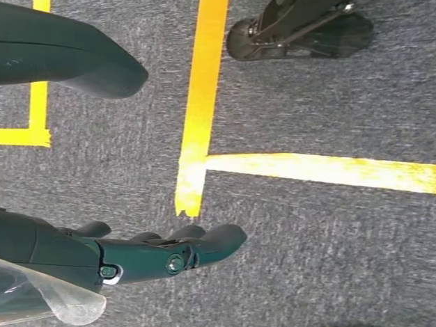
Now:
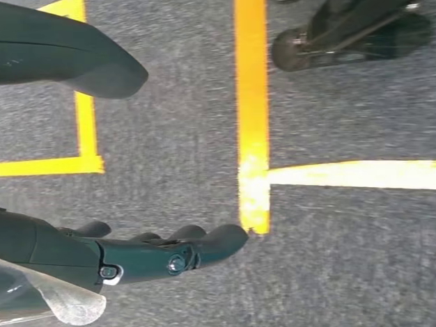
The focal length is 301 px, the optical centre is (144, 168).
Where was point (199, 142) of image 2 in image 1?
[147, 124]
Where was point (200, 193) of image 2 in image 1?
[140, 173]
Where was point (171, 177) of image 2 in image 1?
[115, 156]
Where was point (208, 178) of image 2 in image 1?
[150, 159]
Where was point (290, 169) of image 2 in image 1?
[227, 156]
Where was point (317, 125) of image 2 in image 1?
[256, 116]
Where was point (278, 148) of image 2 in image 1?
[219, 135]
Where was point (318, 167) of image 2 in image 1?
[253, 156]
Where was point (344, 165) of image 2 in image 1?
[276, 156]
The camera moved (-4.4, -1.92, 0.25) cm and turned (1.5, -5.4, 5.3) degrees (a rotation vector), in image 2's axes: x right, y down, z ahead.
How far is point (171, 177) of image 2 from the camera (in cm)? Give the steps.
In image 1: (115, 156)
Lens distortion: small
With the camera's turn undone = (115, 156) rotated by (-1.5, 5.4, -5.3) degrees = (143, 165)
Disparity in x = 143 - 171 = -28 px
Pixels from centre = 143 - 144 = -1 px
Depth = (focal length × move right - pixels from centre × move ahead) / disparity = (301 × (-4.4) - (-1) × 0.25) / (-28) = (-1324.4 - (-0.25)) / (-28) = -1324.15 / (-28) = 47.3 cm
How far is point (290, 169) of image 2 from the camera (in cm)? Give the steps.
In image 1: (227, 156)
Lens distortion: small
With the camera's turn undone = (227, 156) rotated by (-1.5, 5.4, -5.3) degrees = (257, 154)
Disparity in x = 257 - 290 = -33 px
Pixels from centre = 257 - 144 = 113 px
Depth = (focal length × move right - pixels from centre × move ahead) / disparity = (301 × (-4.4) - 113 × 0.25) / (-33) = (-1324.4 - 28.25) / (-33) = -1352.65 / (-33) = 41.0 cm
